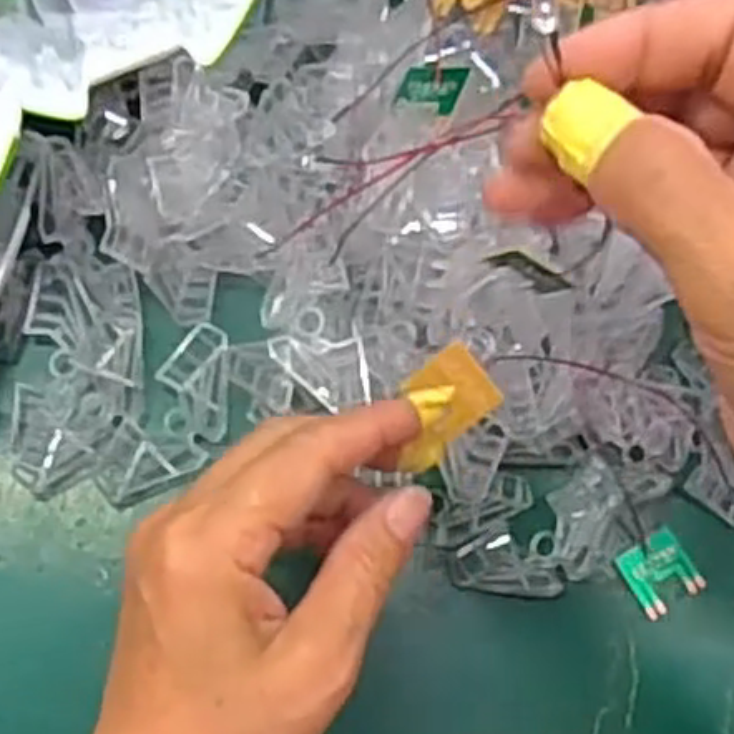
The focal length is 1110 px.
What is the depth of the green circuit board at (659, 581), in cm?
38.9
